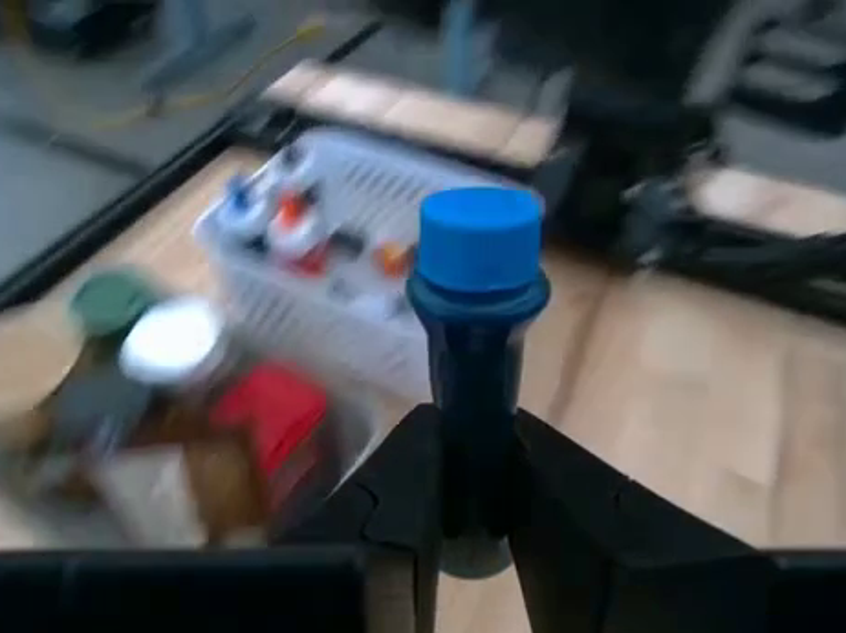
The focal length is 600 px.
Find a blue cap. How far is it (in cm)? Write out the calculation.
Position in the image: (480, 220)
Edges: (420, 236), (538, 243)
Apparent size = √((538 - 420)² + (243 - 236)²) = 118 px
Real size ≈ 1.6 cm
Depth = focal length · real size / apparent size = 600 · 1.6 / 118 = 8.1 cm
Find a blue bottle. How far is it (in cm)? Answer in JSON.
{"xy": [477, 286], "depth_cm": 7.8}
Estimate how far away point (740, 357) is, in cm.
42.8
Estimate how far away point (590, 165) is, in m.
0.46
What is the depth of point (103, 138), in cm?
216.4
